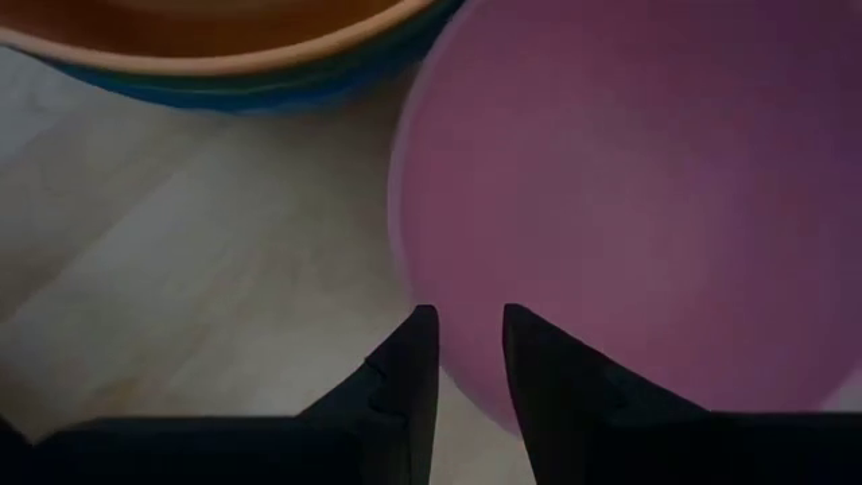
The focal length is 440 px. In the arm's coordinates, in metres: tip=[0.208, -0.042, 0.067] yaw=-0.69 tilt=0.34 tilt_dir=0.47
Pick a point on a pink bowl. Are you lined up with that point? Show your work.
Pink bowl: pixel (626, 181)
Going straight down, the gripper lands at: (452, 302)
Gap right in the picture ~ 0.074 m
Gap up in the picture ~ 0.043 m
Picture right, in the arm's axes = (cos(yaw), sin(yaw)) = (cos(-0.69), sin(-0.69)) = (0.771, -0.637)
Picture up, in the arm's axes = (-sin(yaw), cos(yaw)) = (0.637, 0.771)
Move = gap right * picture right + gap up * picture up = 0.074 * (0.771, -0.637) + 0.043 * (0.637, 0.771) = (0.084, -0.014) m
Goal = tip + move = (0.208, -0.042) + (0.084, -0.014) = (0.292, -0.056) m
Distance to move = sqrt(0.084**2 + (-0.014)**2) = 0.085 m
Lined up (within 0.02 m)? 0.085 >= 0.02, so no
